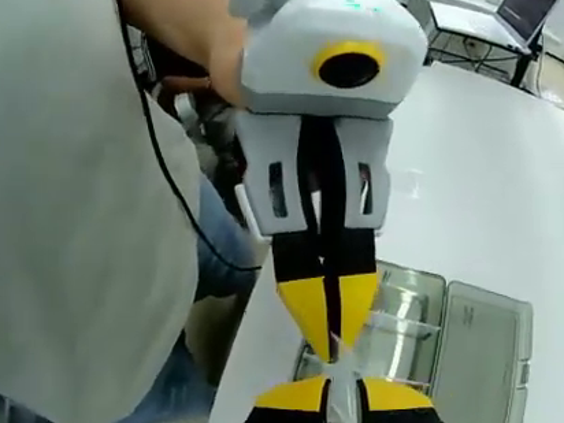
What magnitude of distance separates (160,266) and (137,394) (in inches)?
5.02

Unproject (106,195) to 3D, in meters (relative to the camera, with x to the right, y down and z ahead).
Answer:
(-0.122, -0.015, 0.173)

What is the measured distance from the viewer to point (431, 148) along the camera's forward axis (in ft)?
1.345

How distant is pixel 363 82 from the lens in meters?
0.102

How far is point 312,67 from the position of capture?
98 millimetres

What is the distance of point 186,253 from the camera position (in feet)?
0.941

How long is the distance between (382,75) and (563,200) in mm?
491

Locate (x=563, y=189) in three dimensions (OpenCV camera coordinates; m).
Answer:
(0.493, -0.063, 0.333)

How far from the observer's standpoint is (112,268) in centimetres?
18.3

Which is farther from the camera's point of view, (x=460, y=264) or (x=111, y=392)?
(x=460, y=264)

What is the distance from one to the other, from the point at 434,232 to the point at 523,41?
0.671m

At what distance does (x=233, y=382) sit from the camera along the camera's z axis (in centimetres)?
25.7

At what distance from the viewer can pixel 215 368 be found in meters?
0.929

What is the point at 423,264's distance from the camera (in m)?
0.301

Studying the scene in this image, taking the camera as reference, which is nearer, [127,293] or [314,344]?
[314,344]

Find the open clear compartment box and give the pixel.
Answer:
[453, 355]

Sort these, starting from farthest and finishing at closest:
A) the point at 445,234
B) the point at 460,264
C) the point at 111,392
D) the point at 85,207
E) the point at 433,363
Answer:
the point at 445,234
the point at 460,264
the point at 433,363
the point at 111,392
the point at 85,207

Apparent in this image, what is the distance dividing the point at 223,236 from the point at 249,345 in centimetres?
22.3
